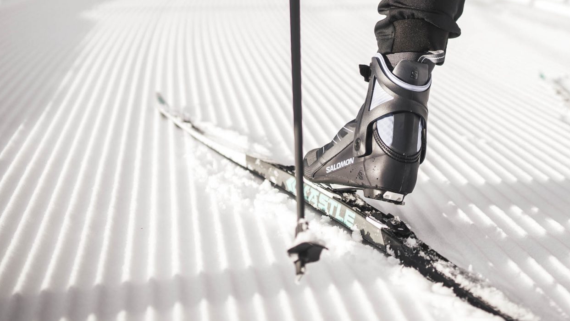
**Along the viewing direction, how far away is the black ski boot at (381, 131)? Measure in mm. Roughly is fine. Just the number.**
739

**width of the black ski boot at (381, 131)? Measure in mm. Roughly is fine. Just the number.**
109

